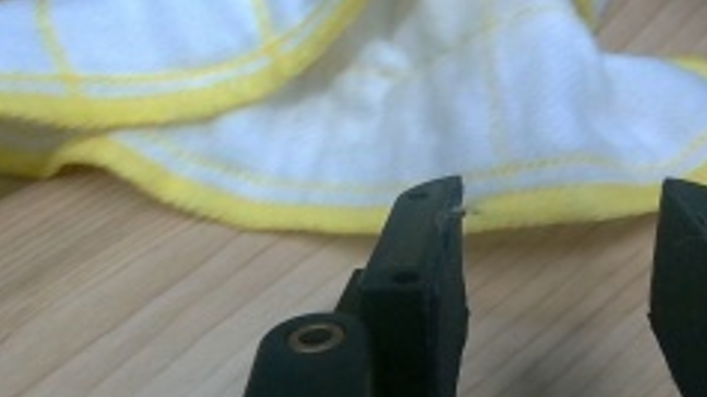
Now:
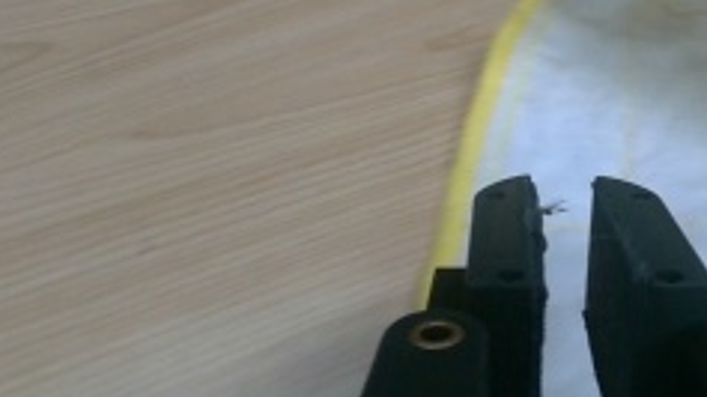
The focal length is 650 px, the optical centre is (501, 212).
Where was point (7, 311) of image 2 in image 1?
out of view
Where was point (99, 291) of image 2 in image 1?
out of view
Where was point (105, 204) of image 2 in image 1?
out of view
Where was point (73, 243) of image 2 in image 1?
out of view
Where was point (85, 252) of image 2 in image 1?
out of view
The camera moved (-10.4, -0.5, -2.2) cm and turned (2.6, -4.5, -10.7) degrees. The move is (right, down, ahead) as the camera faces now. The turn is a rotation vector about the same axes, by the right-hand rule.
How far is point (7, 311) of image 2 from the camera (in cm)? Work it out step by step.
In image 1: out of view, so can't triangulate
Depth by eye ≈ 15.2 cm
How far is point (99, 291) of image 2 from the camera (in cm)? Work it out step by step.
In image 1: out of view, so can't triangulate
Depth by eye ≈ 15.6 cm
